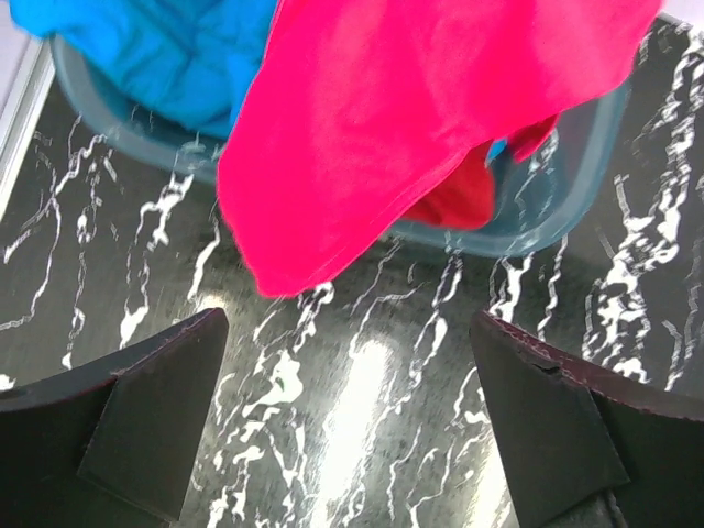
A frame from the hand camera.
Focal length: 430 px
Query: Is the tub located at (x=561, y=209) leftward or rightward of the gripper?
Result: Right
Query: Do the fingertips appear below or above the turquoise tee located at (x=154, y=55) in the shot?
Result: Below
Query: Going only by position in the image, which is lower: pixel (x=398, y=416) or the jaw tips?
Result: Pixel (x=398, y=416)
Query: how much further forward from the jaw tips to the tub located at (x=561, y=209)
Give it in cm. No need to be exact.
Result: Roughly 14 cm
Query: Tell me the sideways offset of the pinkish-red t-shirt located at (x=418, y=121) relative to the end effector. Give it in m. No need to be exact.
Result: Right by 0.03 m
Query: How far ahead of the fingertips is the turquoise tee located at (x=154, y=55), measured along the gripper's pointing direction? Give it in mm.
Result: Roughly 206 mm
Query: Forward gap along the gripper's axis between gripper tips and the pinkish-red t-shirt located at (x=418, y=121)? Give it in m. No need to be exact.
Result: Roughly 0.11 m
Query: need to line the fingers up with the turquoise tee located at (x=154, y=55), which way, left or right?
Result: Left
